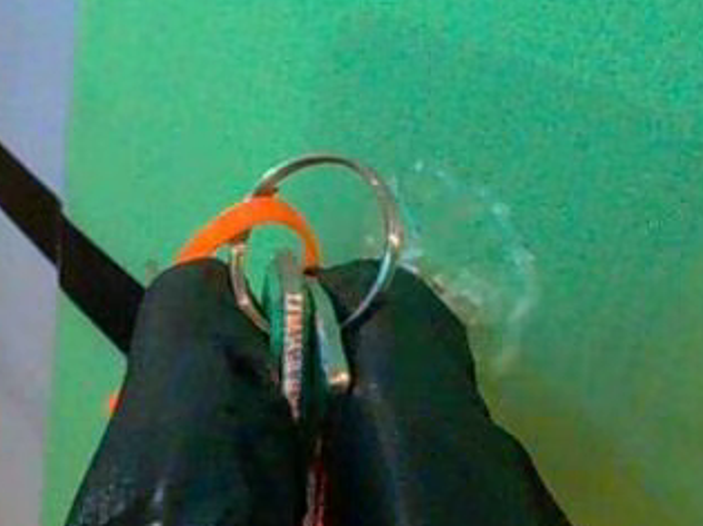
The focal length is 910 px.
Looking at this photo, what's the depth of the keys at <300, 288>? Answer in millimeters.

90 mm

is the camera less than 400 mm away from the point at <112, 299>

Yes

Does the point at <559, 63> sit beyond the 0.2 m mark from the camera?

No

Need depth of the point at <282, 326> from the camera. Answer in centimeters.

8.3 cm

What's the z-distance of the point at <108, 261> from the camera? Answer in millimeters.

177 mm

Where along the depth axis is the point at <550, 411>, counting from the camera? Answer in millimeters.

102 mm

